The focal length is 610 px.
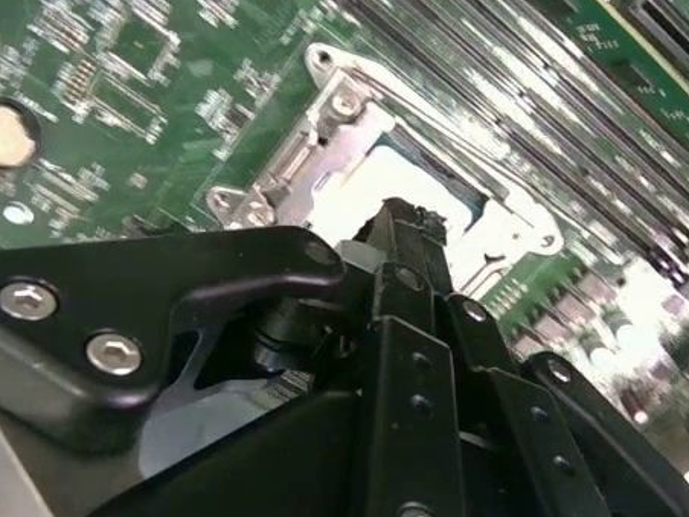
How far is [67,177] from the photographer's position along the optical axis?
0.20 meters

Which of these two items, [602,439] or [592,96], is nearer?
[602,439]

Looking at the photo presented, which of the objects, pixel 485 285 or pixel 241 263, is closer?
pixel 241 263

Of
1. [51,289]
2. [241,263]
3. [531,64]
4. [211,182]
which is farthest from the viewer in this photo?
[211,182]

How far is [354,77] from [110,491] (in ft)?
0.46

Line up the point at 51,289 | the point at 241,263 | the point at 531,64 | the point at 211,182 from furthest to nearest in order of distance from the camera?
the point at 211,182 > the point at 531,64 > the point at 241,263 > the point at 51,289

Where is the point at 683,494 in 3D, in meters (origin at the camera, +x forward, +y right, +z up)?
(0.093, 0.054, -0.037)

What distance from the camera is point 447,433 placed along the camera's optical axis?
3.10 inches

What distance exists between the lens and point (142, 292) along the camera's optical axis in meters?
0.08

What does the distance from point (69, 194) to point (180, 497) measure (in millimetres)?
166

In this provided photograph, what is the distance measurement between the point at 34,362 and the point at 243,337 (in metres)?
0.04

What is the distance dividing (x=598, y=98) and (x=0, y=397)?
0.567ft

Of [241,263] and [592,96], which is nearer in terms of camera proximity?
[241,263]

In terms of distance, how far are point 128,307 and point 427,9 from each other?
132mm

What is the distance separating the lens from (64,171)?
0.20 meters

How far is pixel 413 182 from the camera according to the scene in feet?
0.61

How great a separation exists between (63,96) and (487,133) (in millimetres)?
131

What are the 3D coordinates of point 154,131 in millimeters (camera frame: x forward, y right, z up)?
(192, -59, 40)

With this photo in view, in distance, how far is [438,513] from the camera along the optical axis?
2.59 inches

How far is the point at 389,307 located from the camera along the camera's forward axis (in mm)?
107

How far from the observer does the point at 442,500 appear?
6.8cm

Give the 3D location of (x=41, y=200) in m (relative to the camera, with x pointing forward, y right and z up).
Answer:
(0.204, -0.101, 0.019)

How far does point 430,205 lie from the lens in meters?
0.19
